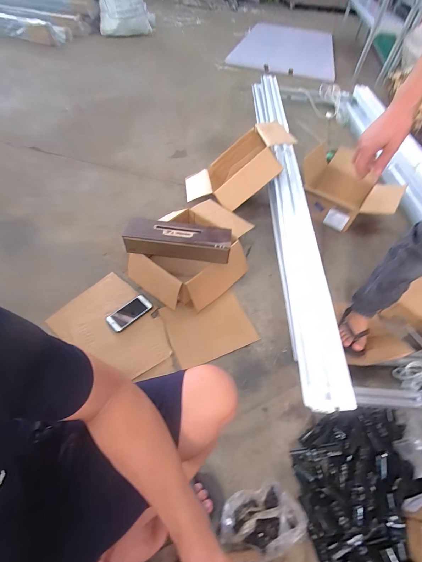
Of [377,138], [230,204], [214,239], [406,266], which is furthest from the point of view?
[230,204]

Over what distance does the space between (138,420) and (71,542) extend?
0.28 meters

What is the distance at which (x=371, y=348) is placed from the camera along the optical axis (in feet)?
2.95

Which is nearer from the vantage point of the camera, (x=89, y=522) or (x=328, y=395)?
(x=89, y=522)

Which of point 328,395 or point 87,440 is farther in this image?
point 328,395

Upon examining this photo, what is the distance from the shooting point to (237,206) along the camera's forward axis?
1.19 m

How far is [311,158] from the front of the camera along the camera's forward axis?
4.218 feet

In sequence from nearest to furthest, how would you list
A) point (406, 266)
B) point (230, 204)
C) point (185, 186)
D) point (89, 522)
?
point (89, 522) → point (406, 266) → point (230, 204) → point (185, 186)

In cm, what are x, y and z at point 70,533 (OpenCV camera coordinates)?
(-24.1, 43.1, 44.1)

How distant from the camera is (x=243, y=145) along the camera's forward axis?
1.35m

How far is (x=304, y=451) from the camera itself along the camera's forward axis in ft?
2.34

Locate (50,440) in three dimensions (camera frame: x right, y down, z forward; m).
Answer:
(-0.277, 0.275, 0.445)

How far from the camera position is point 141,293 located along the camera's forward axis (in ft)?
3.38

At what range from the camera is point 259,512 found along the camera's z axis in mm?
640

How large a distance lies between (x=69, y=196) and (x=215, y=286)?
109.9 centimetres

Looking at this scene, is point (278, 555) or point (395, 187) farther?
point (395, 187)

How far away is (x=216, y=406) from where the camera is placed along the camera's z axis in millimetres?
454

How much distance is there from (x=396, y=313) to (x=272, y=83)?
2.19m

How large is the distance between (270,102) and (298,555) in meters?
2.83

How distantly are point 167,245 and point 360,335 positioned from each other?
0.74m

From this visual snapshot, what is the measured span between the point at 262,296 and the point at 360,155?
2.036 feet

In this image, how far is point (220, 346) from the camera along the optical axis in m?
0.91

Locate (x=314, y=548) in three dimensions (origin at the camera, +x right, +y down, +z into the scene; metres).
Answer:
(0.243, 0.629, 0.605)
